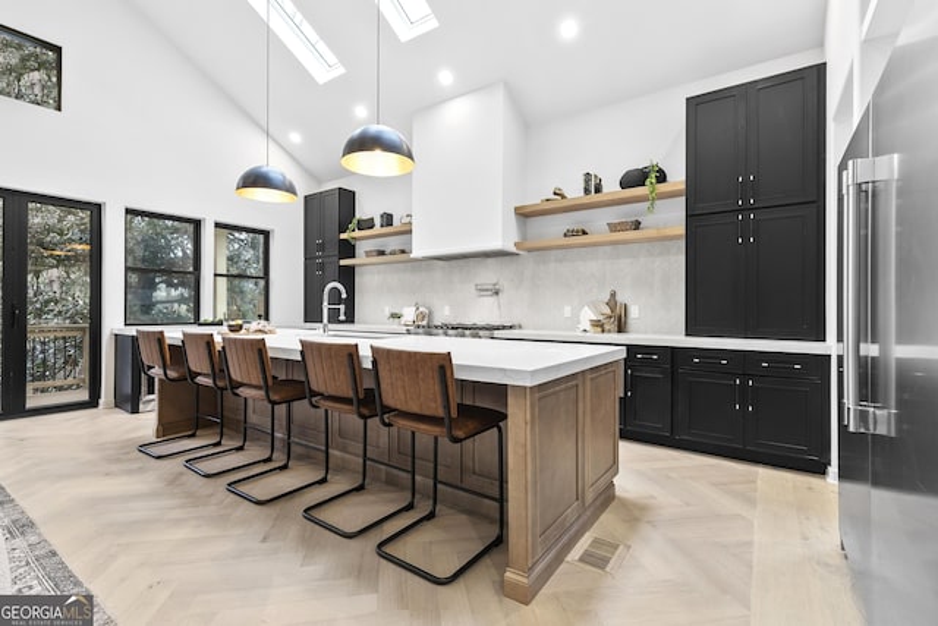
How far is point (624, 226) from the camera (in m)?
4.336
